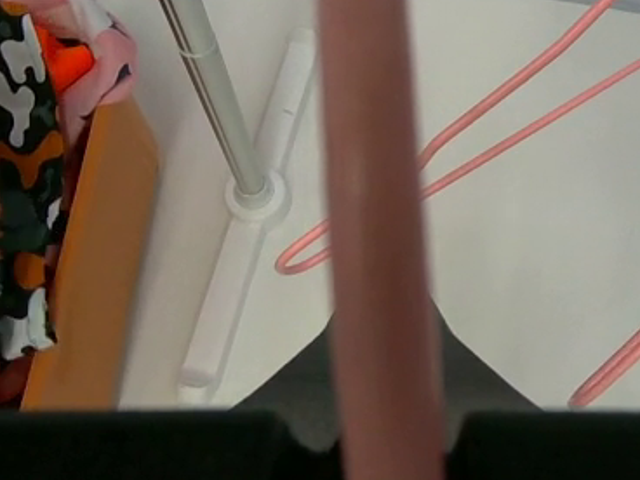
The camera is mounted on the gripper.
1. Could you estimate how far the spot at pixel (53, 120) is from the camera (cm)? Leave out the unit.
48.2
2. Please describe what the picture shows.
The picture shows pink hangers in front of a pale surface, with a metal pole on a white base and a brown box holding colorful fabric to the left.
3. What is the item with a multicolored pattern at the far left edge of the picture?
It is a piece of camouflage-patterned fabric.
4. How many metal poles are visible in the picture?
There is one metal pole visible.
